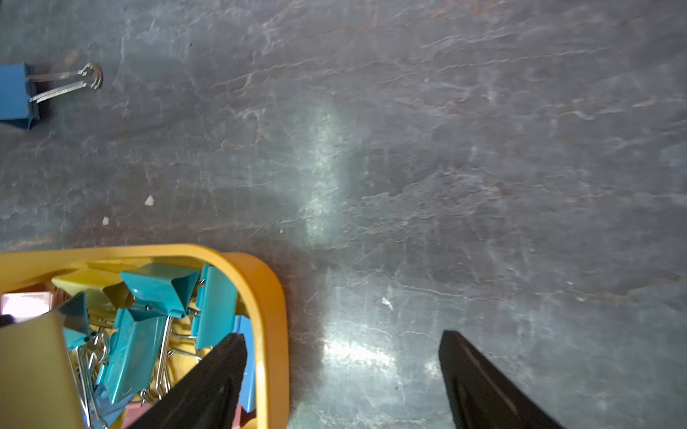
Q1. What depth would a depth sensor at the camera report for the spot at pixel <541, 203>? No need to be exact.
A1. 7 in

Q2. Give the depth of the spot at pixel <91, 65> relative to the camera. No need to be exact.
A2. 9 in

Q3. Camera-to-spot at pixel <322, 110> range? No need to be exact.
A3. 8 in

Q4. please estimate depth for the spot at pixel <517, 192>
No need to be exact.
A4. 7 in

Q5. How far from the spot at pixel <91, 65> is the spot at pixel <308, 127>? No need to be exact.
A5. 9 in

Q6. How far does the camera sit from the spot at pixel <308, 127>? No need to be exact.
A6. 8 in

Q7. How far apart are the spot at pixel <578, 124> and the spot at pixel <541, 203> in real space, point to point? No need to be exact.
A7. 2 in

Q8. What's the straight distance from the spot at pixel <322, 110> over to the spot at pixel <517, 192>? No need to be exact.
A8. 6 in

